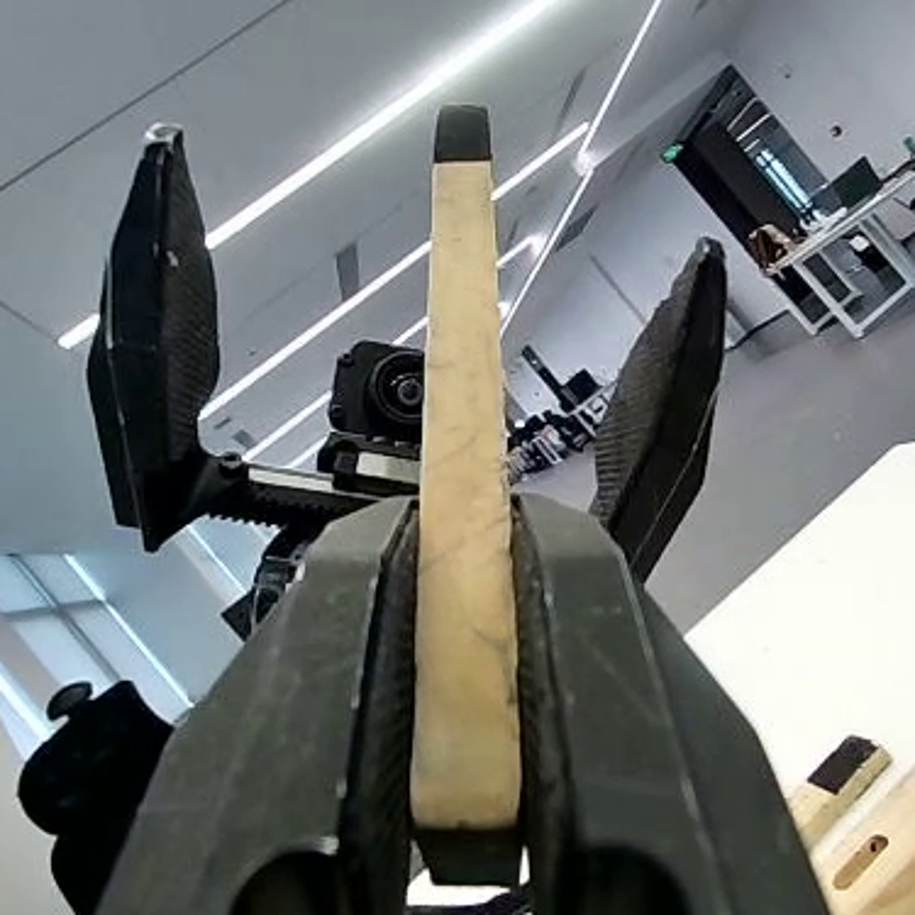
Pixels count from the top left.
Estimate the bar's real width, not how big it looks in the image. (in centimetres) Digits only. 1.1
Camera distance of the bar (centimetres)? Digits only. 10.5
